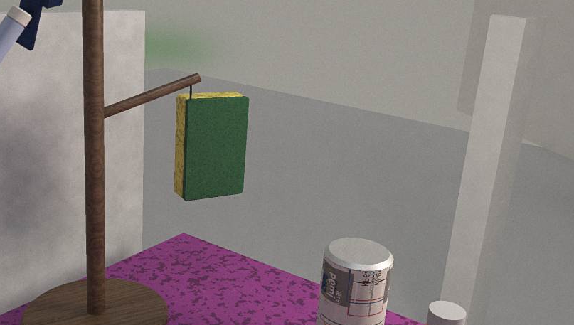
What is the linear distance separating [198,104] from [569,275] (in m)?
2.48

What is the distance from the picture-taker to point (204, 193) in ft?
2.24

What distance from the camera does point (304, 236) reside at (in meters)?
2.85

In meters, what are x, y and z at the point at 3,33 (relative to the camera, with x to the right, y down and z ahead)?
(-0.174, -0.079, 0.384)

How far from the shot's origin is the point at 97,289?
2.090ft

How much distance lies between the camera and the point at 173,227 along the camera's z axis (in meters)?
2.82

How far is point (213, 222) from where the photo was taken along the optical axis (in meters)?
2.92

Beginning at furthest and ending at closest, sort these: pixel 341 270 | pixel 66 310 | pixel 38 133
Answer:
pixel 38 133 → pixel 66 310 → pixel 341 270

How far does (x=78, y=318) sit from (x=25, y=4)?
0.36 m

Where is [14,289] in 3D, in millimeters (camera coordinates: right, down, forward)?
(-339, 158, 778)

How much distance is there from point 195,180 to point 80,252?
0.28 meters

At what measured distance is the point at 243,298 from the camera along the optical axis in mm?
730

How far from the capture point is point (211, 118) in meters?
0.66

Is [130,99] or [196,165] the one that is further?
[196,165]

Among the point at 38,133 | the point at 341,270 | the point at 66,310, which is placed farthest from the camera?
the point at 38,133

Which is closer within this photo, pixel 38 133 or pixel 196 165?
pixel 196 165

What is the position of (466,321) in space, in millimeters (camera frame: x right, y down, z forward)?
(557, 491, 1938)

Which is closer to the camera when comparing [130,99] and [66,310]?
[130,99]

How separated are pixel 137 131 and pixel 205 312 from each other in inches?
12.43

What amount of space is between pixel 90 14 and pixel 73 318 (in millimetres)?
304

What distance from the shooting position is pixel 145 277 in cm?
75.7

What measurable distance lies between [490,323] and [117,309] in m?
1.89

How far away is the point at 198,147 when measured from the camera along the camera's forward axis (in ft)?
2.17
